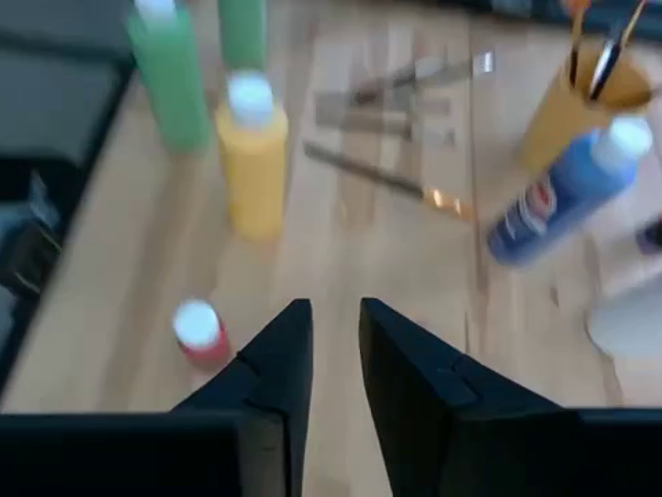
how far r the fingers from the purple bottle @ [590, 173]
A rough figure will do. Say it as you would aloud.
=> eleven inches
